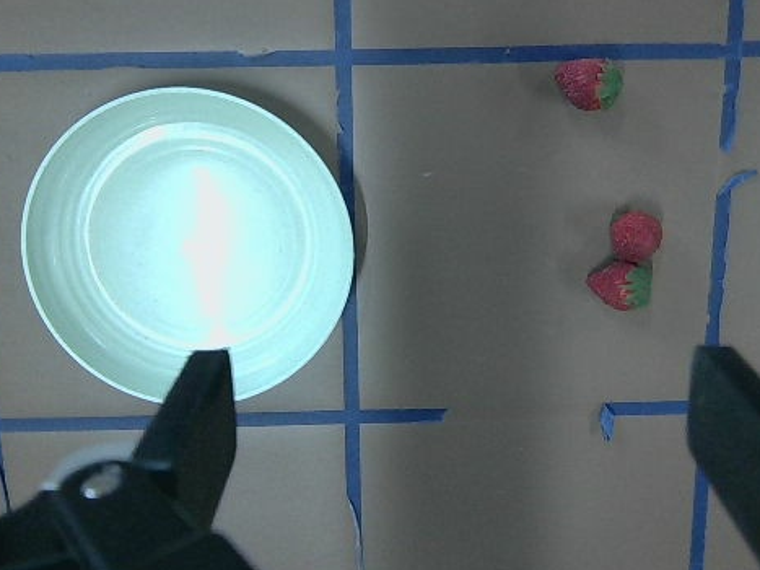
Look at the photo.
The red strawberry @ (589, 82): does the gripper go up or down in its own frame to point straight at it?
Up.
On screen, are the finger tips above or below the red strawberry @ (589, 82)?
Below.
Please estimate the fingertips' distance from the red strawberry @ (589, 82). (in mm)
About 306 mm.
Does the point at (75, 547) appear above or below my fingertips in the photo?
Below.
